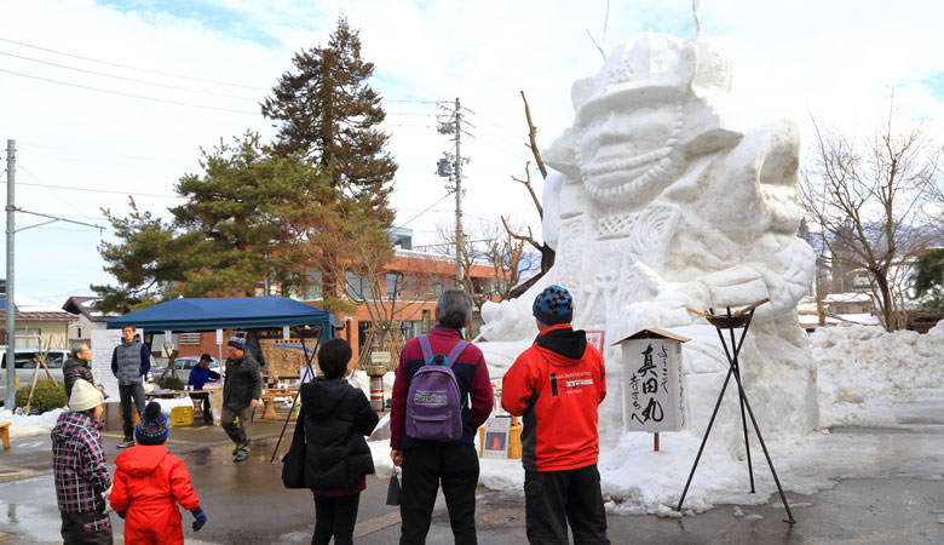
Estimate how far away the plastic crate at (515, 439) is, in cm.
700.8
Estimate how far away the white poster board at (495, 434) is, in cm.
673.0
